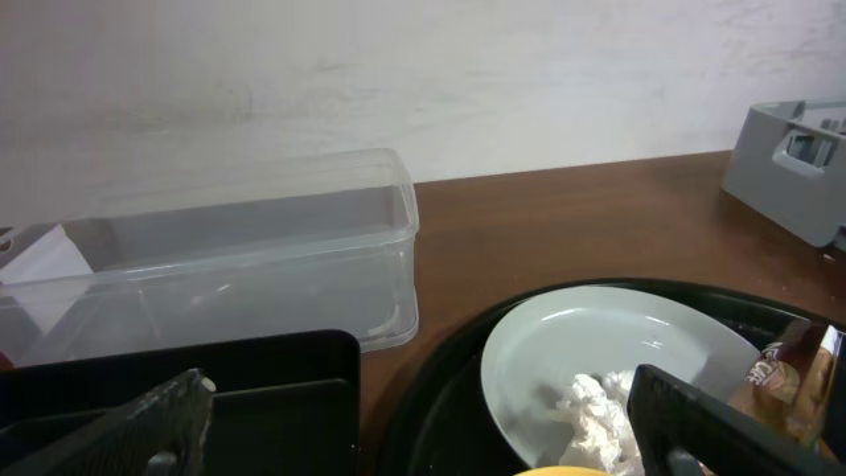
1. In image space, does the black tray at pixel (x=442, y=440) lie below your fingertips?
yes
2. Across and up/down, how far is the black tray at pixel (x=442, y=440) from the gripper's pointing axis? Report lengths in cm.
right: 1.1 / down: 15.6
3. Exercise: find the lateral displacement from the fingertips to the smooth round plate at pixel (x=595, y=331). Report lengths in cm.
right: 13.1
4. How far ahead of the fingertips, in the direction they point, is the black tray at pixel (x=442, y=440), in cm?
11.2
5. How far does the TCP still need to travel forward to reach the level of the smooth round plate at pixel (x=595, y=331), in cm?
19.4
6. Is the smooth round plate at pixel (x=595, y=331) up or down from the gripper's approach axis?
down
